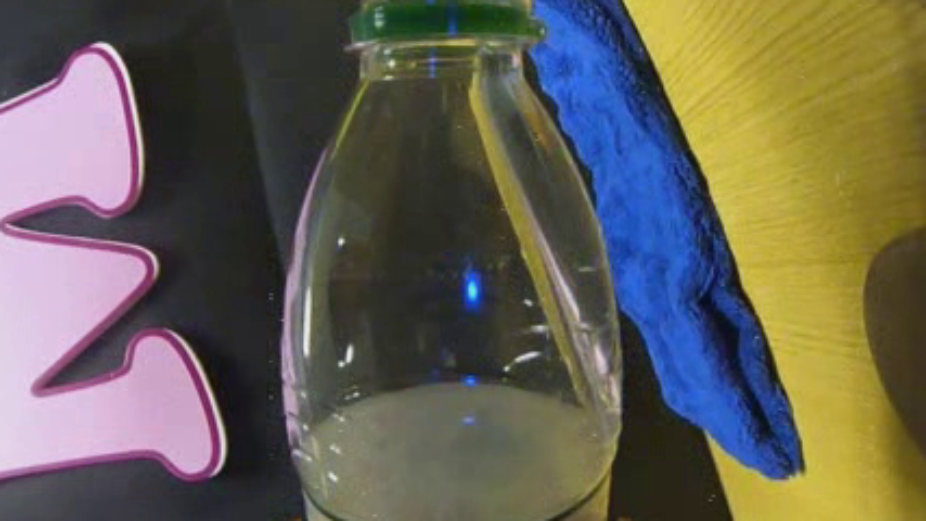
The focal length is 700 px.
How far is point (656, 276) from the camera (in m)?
0.37
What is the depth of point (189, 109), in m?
0.48
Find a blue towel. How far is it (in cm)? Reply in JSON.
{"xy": [675, 272], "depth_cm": 33.8}
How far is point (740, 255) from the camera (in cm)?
29.7
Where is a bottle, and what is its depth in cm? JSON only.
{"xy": [454, 344], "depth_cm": 9.7}
